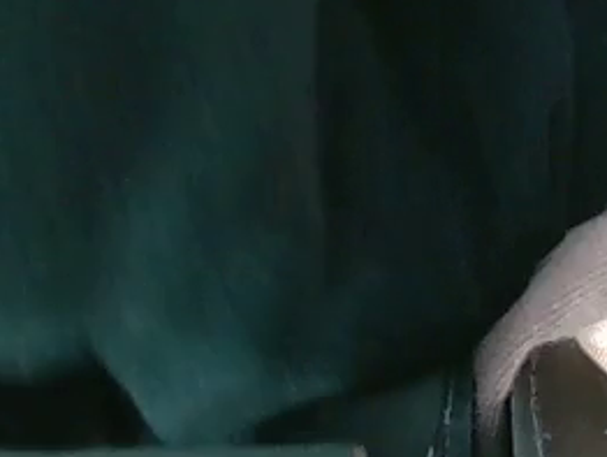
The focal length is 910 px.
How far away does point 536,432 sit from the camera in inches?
3.19

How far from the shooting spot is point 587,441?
0.254 feet

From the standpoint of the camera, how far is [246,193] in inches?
3.47

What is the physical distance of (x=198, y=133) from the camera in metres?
0.086

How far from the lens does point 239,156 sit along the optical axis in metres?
0.087

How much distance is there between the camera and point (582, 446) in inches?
2.99
